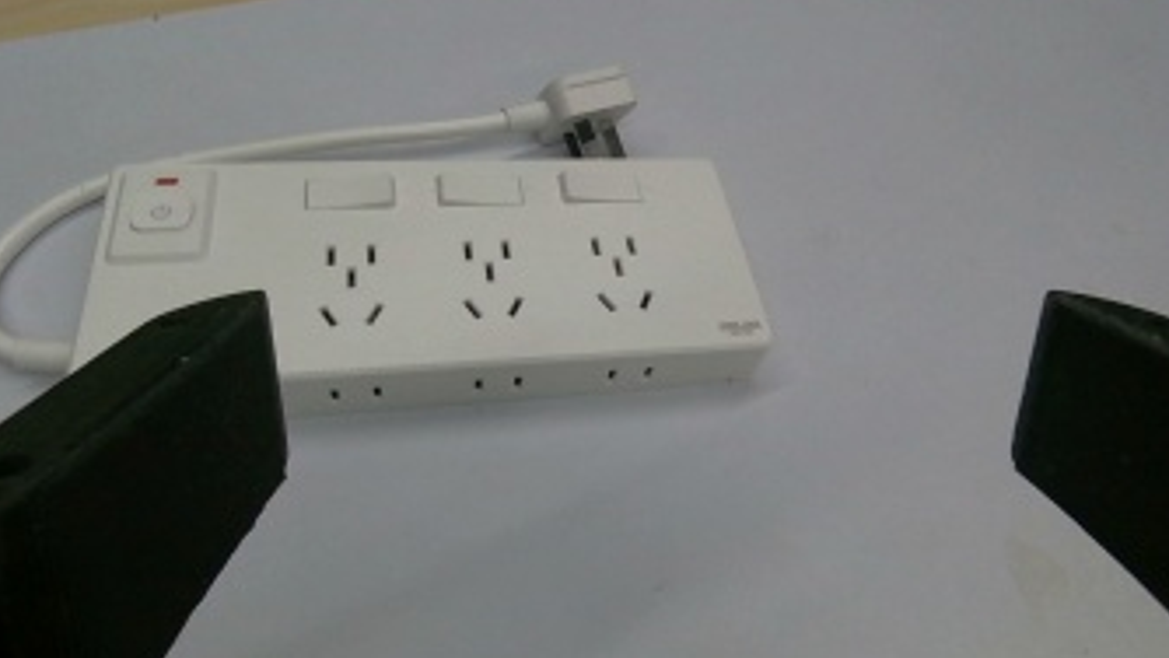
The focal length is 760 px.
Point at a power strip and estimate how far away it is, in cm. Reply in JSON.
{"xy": [470, 281], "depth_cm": 24.7}
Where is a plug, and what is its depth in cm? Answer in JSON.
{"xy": [589, 96], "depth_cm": 29.4}
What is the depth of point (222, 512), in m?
0.077
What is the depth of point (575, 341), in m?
0.242
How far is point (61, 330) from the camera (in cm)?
24.0
